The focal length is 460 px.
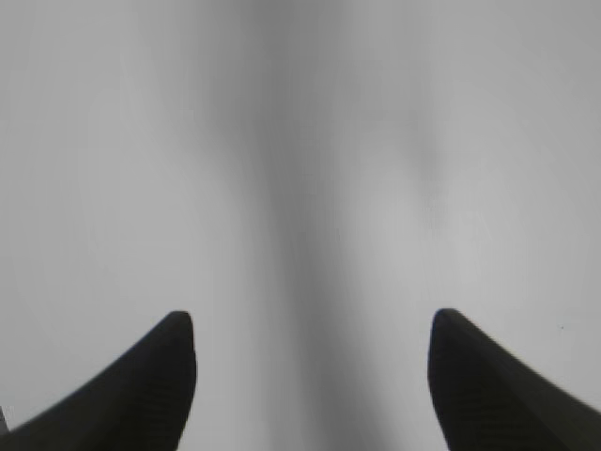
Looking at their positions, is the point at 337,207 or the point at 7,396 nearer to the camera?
the point at 337,207

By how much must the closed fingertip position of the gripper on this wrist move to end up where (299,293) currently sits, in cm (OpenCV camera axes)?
(-0.3, 2.3, 18.4)

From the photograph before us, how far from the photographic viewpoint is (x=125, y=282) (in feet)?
1.067

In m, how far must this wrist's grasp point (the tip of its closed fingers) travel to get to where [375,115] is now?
0.182

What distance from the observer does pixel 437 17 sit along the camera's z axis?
0.844ft

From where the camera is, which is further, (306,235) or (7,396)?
(7,396)

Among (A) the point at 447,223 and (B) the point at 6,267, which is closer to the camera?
(A) the point at 447,223

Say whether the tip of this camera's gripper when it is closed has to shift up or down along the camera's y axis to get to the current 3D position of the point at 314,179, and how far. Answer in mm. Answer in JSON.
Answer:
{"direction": "up", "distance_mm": 51}

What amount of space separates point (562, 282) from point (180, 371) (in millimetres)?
247

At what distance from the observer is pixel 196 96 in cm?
29.0

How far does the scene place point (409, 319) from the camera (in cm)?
29.5

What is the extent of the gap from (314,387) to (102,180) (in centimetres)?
20.0

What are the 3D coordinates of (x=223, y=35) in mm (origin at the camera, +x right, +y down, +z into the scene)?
(-46, -105, 280)

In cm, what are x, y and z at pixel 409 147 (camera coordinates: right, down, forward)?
(6.5, -3.7, 27.4)

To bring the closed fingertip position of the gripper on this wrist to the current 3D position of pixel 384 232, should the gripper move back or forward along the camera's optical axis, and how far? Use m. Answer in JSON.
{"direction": "forward", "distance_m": 0.166}

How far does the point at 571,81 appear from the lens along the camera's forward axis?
252mm

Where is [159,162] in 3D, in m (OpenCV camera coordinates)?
(-0.093, -0.032, 0.303)

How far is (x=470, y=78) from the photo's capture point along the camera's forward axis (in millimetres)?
261

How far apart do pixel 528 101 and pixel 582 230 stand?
0.081 metres

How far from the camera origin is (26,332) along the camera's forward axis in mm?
348

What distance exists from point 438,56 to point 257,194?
0.134 meters

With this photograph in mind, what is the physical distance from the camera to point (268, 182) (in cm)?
29.4

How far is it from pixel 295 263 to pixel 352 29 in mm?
147

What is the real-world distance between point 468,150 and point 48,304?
1.009 ft

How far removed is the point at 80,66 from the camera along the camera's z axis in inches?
11.79
